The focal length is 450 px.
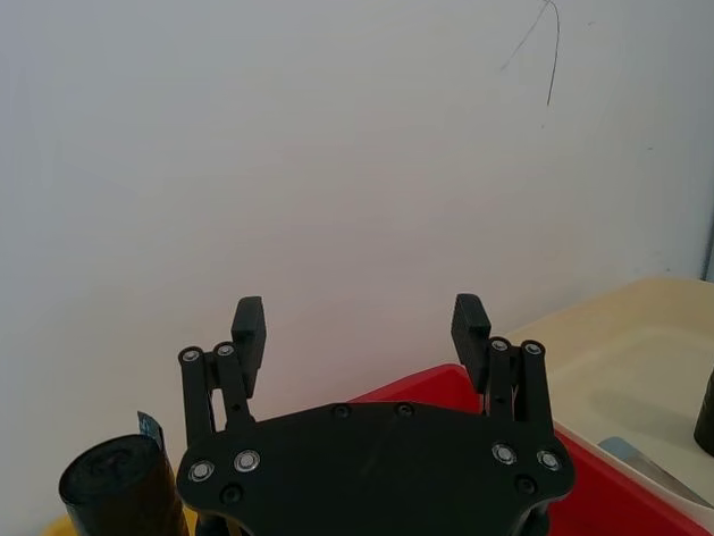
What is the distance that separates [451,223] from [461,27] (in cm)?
19.3

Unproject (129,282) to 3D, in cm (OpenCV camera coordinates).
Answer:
(-17.8, 1.1, 34.8)

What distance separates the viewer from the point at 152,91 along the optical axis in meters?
0.324

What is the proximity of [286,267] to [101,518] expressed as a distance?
23.8 centimetres

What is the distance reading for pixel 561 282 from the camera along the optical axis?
0.613m

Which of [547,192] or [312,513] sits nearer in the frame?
[312,513]

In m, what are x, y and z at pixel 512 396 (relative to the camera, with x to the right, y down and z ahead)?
(0.051, 0.042, 0.146)

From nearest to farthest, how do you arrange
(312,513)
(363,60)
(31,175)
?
(312,513)
(31,175)
(363,60)

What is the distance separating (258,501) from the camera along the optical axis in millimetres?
103

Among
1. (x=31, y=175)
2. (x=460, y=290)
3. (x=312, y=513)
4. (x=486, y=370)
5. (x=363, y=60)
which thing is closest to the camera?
(x=312, y=513)

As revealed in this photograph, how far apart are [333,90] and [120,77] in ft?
0.544

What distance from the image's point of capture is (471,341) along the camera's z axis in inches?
6.50

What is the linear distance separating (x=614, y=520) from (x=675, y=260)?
572mm

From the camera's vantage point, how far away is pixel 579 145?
544 millimetres

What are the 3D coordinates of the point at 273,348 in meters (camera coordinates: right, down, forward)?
(-0.079, 0.076, 0.422)

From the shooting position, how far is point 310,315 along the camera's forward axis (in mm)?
434

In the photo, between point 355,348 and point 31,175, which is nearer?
point 31,175

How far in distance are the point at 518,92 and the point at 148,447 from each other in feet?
1.547

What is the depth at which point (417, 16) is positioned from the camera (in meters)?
0.404

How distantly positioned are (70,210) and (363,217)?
24.3 cm

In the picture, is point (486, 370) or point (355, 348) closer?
point (486, 370)

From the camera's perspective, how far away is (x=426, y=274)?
49.3 cm

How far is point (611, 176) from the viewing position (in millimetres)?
588
